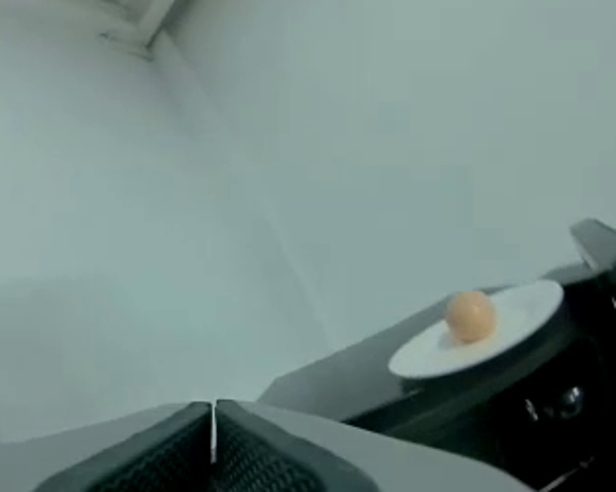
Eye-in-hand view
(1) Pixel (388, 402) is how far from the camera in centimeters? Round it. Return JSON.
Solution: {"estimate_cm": 21}
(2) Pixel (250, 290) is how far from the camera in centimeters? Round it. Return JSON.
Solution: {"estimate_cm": 98}
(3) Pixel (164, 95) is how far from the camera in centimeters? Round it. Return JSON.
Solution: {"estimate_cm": 121}
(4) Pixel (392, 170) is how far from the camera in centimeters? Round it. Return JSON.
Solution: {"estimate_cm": 89}
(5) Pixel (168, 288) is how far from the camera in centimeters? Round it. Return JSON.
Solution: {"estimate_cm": 72}
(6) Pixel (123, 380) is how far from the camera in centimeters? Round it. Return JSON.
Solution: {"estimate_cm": 51}
